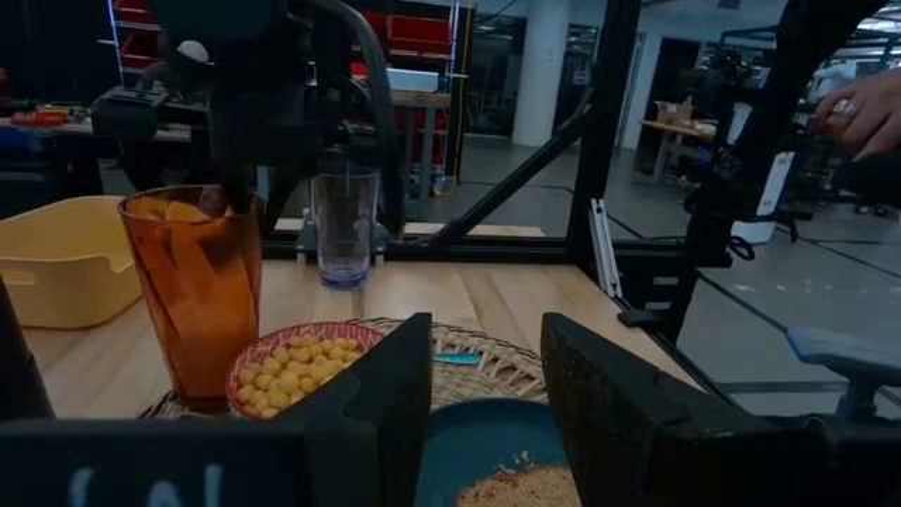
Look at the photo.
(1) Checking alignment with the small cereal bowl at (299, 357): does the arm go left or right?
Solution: Left.
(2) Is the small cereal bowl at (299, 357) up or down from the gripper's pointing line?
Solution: Down.
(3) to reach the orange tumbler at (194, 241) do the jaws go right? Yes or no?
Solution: No.
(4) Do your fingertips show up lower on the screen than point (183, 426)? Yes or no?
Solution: No.
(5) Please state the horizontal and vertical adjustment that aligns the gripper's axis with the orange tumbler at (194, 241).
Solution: 18.0 centimeters left, 3.6 centimeters down.
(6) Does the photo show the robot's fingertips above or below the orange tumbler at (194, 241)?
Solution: Below.
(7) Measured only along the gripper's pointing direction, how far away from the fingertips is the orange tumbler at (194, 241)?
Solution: 18.5 centimeters.
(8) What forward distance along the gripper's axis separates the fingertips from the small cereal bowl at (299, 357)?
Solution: 19.3 centimeters.
